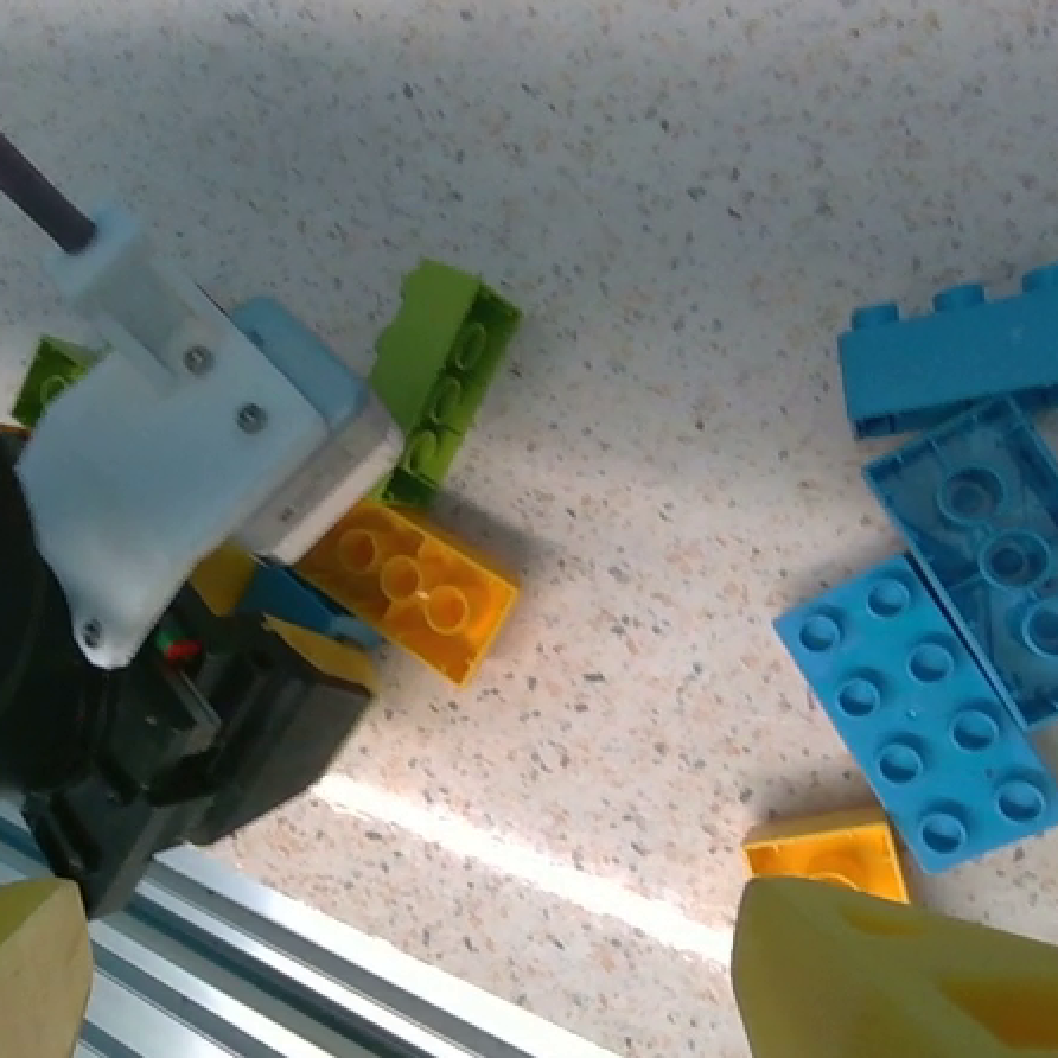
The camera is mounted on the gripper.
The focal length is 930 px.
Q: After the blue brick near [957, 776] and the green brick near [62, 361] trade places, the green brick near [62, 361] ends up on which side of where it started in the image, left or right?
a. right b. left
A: a. right
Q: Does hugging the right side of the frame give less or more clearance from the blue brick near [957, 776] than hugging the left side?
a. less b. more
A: a. less
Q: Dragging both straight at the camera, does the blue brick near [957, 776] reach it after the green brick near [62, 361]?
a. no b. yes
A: a. no
